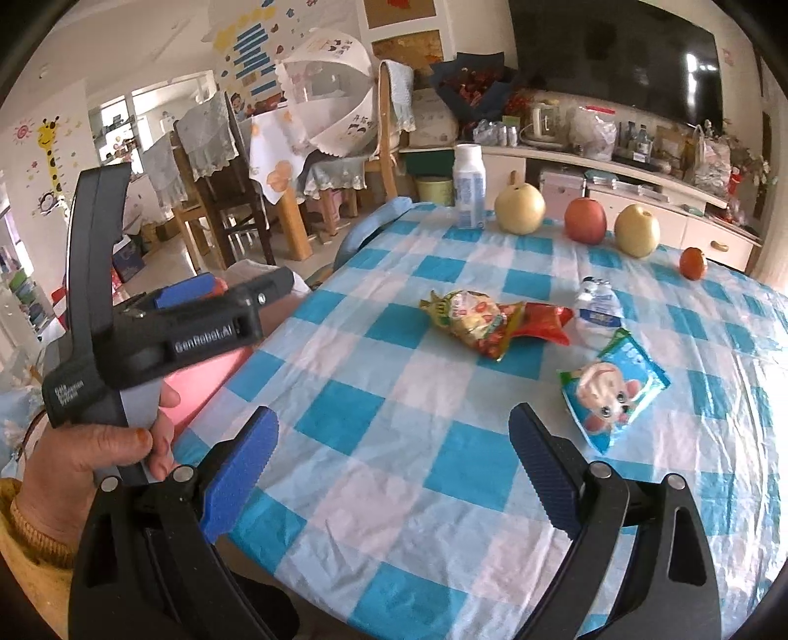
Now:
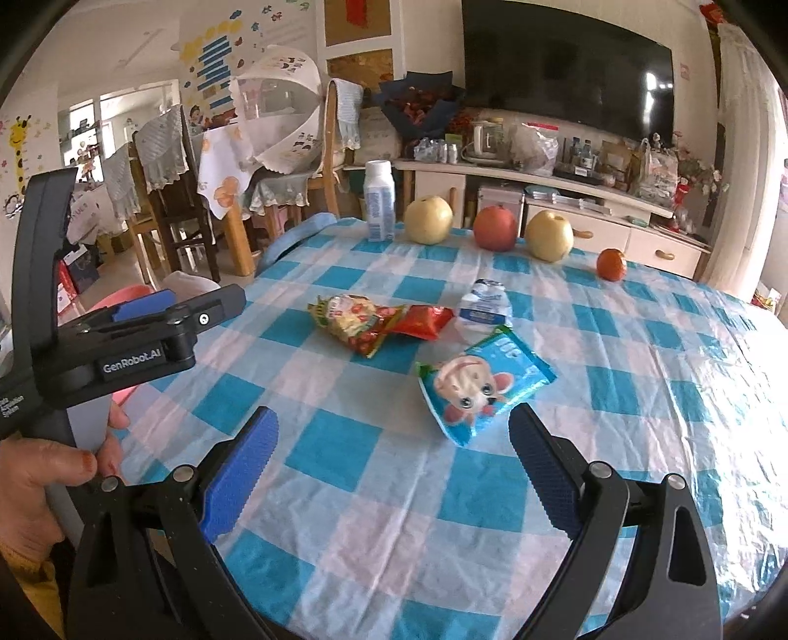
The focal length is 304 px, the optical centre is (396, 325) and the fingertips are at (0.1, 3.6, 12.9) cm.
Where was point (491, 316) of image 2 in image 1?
[608, 318]
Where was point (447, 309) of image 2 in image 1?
[567, 309]
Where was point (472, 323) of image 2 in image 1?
[592, 325]
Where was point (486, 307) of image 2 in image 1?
[602, 309]
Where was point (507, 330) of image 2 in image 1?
[626, 333]
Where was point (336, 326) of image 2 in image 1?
[461, 327]
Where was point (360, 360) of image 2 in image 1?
[488, 364]
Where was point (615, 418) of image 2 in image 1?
[712, 423]
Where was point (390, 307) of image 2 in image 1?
[509, 305]
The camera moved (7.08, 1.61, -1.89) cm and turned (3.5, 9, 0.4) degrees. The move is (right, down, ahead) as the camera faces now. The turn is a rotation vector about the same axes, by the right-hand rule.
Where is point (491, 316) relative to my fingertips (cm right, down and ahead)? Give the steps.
Match in image 1: (608, 318)
Lens distortion: too large to triangulate
Depth ≈ 28.4 cm
Right of the camera ≈ 9.1 cm
Down from the camera ≈ -0.9 cm
Offset = (right, down, depth) - fingertips = (9.1, -0.9, 28.4) - (0.1, 3.6, 12.9) = (9.0, -4.5, 15.5) cm
Between the fingers? no
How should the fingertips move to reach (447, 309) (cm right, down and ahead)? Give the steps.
Match in image 1: (567, 309)
Lens distortion: too large to triangulate
Depth ≈ 29.9 cm
Right of the camera = (x - centre x) * depth / focal length = (447 - 396) * 29.9 / 304 = 5.0 cm
Down from the camera = (y - centre y) * depth / focal length = (309 - 325) * 29.9 / 304 = -1.6 cm
Offset = (right, down, depth) - fingertips = (5.0, -1.6, 29.9) - (0.1, 3.6, 12.9) = (4.9, -5.2, 17.0) cm
Between the fingers? no
